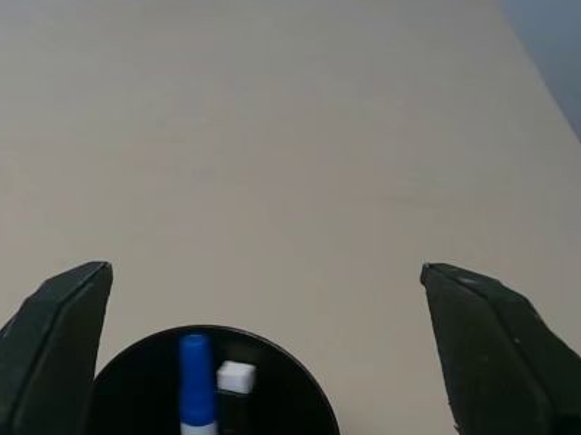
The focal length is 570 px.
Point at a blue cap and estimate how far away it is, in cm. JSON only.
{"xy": [195, 395], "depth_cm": 20.6}
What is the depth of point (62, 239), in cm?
40.6
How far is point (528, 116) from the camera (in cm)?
59.3
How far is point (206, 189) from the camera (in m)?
0.461
